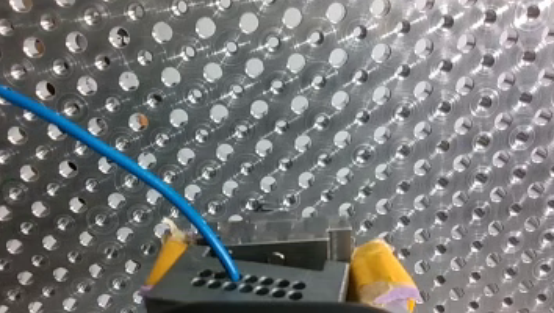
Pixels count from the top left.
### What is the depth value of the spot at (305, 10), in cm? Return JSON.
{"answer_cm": 22.4}

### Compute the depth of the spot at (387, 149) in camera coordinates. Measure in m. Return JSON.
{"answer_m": 0.248}

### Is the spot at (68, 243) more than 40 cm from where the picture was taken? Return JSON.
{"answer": false}

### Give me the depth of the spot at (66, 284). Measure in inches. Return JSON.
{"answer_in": 10.5}

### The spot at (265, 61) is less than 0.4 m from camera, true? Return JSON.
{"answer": true}

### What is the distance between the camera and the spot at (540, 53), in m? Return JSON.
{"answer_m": 0.236}

